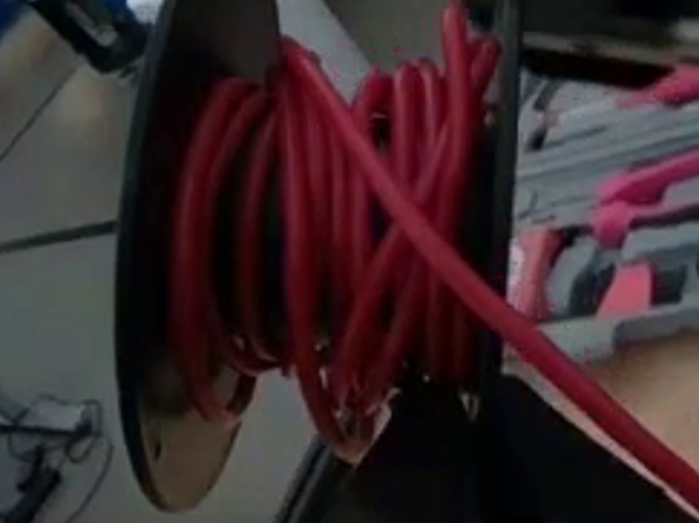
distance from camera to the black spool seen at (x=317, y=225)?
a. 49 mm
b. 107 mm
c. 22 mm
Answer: b
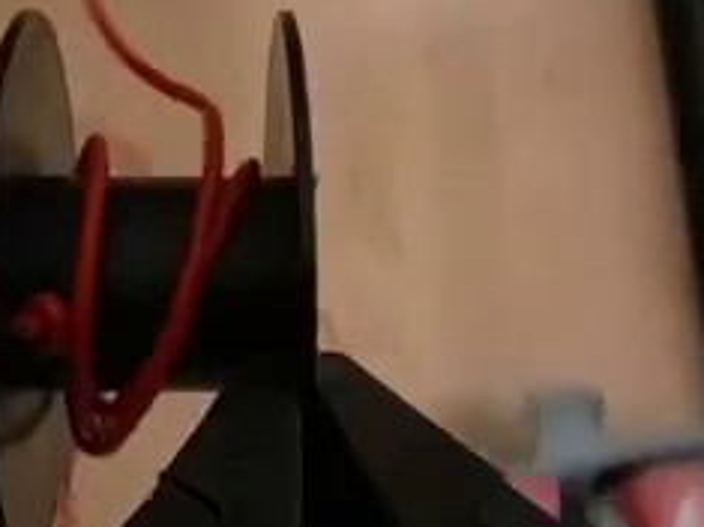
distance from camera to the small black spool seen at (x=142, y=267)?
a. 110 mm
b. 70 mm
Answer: a
